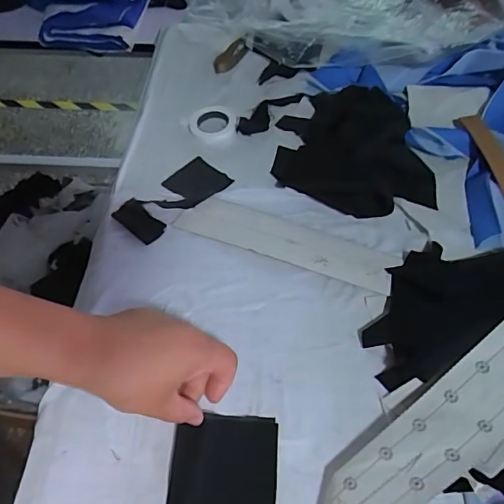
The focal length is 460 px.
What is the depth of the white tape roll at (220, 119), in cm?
57.2
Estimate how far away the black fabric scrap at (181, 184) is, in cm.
50.6
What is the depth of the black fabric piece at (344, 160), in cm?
52.3
